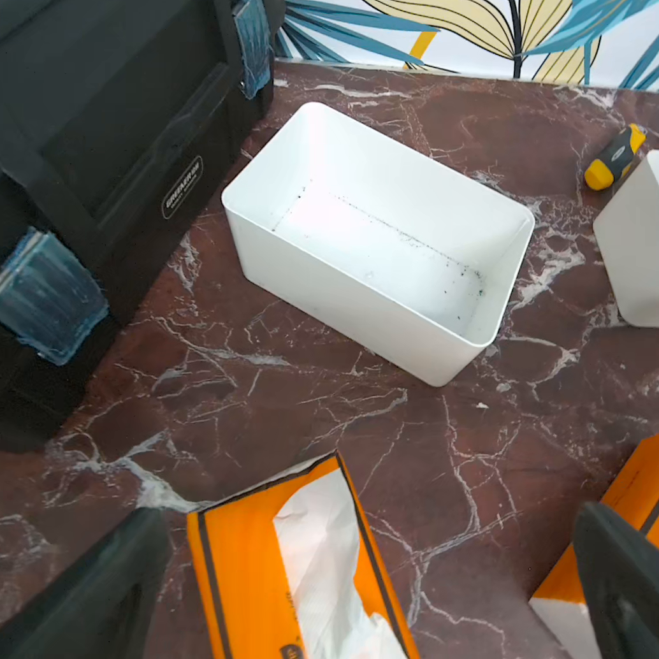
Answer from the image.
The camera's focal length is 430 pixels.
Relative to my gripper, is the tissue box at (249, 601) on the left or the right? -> left
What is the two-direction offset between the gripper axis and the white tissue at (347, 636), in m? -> 0.011 m left, then 0.145 m down
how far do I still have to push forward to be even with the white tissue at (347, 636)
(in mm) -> approx. 48 mm
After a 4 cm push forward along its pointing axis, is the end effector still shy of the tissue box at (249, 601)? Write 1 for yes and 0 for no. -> 1
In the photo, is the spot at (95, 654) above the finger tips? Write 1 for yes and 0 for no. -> 0
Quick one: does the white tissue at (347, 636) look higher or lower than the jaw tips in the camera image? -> lower
